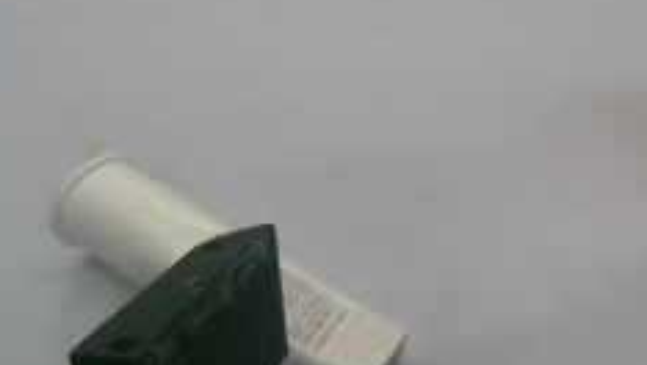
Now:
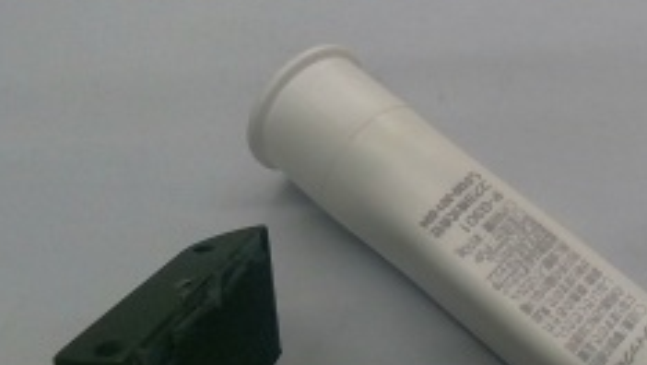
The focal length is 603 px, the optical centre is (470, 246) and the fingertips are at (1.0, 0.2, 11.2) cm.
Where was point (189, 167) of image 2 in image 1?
[2, 254]
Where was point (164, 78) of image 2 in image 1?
out of view
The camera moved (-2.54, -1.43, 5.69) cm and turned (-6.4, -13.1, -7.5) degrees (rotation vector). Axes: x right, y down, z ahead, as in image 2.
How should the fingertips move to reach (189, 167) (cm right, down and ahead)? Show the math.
In image 1: (2, 254)
Lens distortion: small
With the camera's turn undone = (2, 254) rotated by (6.4, 13.1, 7.5) degrees = (196, 144)
Parallax in y = 144 − 167 = -23 px
Pixels from centre = 144 − 246 = -102 px
Depth = (focal length × move down − pixels from centre × move ahead) / parallax = (603 × (-1.43) − (-102) × 5.69) / (-23) = (-862.29 − (-580.38)) / (-23) = -281.91 / (-23) = 12.3 cm
Right of the camera = (x − centre x) × depth / focal length = (189 − 470) × 12.3 / 603 = -5.7 cm
Down from the camera = (y − centre y) × depth / focal length = (167 − 246) × 12.3 / 603 = -1.6 cm
Offset = (right, down, depth) − fingertips = (-5.7, -1.6, 12.3) − (1.0, 0.2, 11.2) = (-6.7, -1.8, 1.1) cm
If I closed now, would that point be between the fingertips? no
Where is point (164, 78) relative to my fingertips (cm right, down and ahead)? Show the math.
In image 1: out of view, so can't triangulate
Depth ≈ 13.4 cm
Right of the camera = (x − centre x) × depth / focal length = (164 − 470) × 13.4 / 603 = -6.8 cm
Down from the camera = (y − centre y) × depth / focal length = (78 − 246) × 13.4 / 603 = -3.7 cm
Offset = (right, down, depth) − fingertips = (-6.8, -3.7, 13.4) − (1.0, 0.2, 11.2) = (-7.8, -3.9, 2.2) cm
If I closed now, would that point be between the fingertips? no
